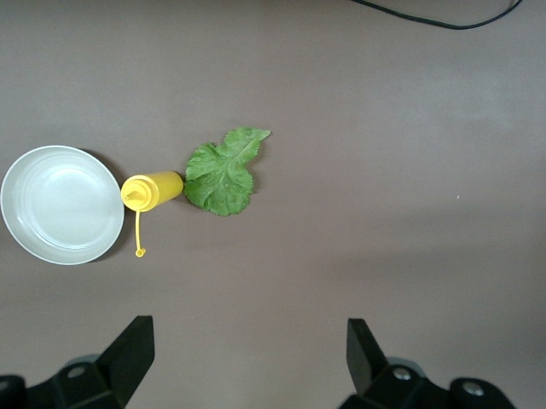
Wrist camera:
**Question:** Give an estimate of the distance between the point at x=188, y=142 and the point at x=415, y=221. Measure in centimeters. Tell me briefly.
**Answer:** The straight-line distance between the point at x=188, y=142 and the point at x=415, y=221 is 40.8 centimeters.

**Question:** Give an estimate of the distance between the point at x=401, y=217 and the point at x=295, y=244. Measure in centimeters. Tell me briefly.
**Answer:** The straight-line distance between the point at x=401, y=217 and the point at x=295, y=244 is 18.8 centimeters.

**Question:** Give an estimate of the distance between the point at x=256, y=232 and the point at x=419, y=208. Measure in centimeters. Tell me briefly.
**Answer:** The straight-line distance between the point at x=256, y=232 and the point at x=419, y=208 is 28.4 centimeters.

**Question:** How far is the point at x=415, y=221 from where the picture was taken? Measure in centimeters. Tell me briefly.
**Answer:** The z-distance from the camera to the point at x=415, y=221 is 57.0 centimeters.

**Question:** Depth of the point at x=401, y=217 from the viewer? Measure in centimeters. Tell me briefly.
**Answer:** The camera sees the point at x=401, y=217 at a depth of 56.9 centimeters.

